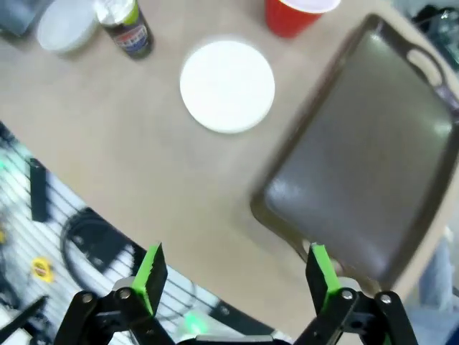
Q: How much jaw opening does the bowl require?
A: ~0.117 m.
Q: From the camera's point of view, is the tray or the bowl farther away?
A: The tray.
